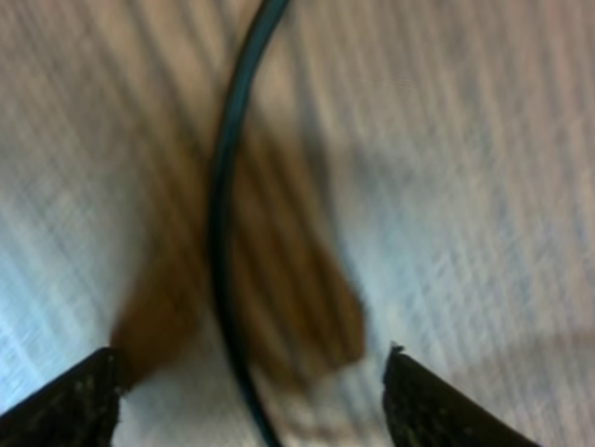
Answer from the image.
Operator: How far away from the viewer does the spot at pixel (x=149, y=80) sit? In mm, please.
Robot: 81 mm
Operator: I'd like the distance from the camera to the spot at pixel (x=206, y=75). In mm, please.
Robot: 83 mm
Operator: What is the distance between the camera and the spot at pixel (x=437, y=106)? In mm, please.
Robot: 97 mm
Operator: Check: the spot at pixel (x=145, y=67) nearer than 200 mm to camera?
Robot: yes
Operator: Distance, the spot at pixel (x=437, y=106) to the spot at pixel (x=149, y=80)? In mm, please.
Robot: 63 mm
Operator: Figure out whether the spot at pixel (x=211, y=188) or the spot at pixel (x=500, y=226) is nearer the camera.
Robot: the spot at pixel (x=211, y=188)
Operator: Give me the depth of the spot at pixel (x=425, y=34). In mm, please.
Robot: 92 mm
